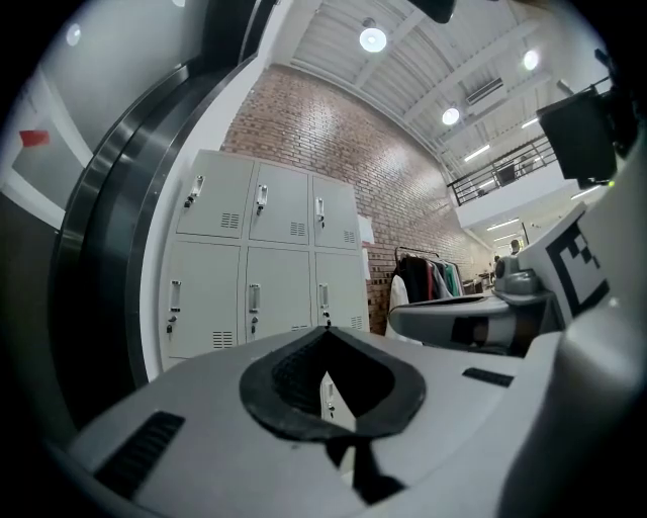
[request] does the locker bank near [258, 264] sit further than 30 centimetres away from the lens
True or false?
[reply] True
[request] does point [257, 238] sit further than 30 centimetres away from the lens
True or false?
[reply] True
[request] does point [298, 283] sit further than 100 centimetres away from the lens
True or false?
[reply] False
